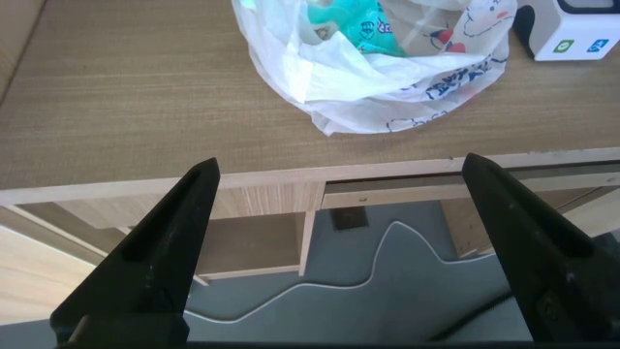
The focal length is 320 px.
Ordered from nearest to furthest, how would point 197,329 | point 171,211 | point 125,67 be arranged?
point 171,211 → point 125,67 → point 197,329

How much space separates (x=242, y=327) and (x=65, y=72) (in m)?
0.728

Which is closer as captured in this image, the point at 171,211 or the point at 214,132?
the point at 171,211

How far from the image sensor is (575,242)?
84 millimetres

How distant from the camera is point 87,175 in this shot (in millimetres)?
271

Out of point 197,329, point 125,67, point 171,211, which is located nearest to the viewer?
point 171,211

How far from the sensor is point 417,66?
27.3cm

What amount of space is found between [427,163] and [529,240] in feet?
0.766

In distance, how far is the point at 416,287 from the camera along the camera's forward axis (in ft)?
3.072

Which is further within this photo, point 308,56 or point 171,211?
point 308,56

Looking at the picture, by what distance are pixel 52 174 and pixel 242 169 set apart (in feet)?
0.538

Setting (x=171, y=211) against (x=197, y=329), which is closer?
(x=171, y=211)

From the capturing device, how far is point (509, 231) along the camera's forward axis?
0.098m

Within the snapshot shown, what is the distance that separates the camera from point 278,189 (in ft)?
1.178

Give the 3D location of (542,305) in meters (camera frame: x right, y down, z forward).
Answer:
(0.061, 0.033, 0.084)

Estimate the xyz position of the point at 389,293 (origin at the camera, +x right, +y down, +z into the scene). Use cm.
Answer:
(22.4, 32.6, 92.1)

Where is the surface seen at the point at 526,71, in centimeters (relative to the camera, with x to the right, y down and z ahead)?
(25.8, -13.4, 37.9)

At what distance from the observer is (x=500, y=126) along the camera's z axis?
335 mm

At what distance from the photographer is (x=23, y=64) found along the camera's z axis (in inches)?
12.66

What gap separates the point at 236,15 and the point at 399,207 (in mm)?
862

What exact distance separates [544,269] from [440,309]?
3.125 feet

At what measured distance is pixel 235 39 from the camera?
0.366 meters

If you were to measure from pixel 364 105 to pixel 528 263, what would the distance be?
234 millimetres
